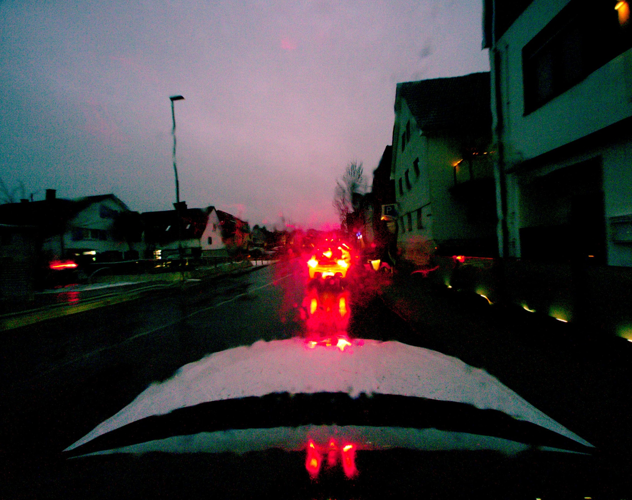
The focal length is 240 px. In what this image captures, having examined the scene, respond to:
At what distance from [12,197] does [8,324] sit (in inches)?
447

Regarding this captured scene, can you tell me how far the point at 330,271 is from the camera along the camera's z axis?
382 inches

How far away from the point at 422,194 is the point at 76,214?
2959 cm

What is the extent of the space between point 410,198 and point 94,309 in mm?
15946

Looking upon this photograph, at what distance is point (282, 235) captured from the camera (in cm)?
3955

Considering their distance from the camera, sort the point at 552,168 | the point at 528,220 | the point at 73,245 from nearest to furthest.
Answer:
1. the point at 552,168
2. the point at 528,220
3. the point at 73,245

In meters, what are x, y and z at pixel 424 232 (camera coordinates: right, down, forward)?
(5.89, -0.90, 13.33)

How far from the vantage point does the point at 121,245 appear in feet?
84.7

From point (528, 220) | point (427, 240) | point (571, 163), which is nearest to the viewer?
point (571, 163)

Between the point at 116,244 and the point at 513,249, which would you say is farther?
the point at 116,244

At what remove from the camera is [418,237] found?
1447 centimetres

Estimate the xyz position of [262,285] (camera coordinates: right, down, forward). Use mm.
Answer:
(-2456, 1532, 10078)

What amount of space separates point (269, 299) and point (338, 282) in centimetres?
338

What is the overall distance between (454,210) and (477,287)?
7956mm

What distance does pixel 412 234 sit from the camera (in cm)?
1584

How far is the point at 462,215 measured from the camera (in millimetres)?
11886

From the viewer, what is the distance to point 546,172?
576 cm

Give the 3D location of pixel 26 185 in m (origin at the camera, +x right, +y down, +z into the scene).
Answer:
(-14.29, -3.02, 11.52)

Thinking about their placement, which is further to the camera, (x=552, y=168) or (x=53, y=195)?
(x=53, y=195)

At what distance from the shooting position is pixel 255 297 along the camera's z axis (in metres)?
7.67

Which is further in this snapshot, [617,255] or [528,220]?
[528,220]

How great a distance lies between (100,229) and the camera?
937 inches

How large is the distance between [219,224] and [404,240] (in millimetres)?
36486
